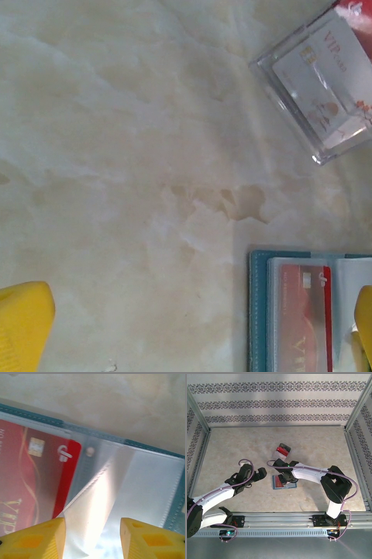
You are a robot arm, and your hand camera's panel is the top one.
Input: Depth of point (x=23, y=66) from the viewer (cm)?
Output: roughly 16.1 cm
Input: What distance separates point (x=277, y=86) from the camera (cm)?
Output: roughly 24.3 cm
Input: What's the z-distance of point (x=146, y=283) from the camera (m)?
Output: roughly 0.171 m
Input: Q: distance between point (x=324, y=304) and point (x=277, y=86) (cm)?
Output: roughly 17.2 cm
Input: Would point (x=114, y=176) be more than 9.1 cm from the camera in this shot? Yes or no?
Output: yes
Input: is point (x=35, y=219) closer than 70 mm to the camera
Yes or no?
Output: no
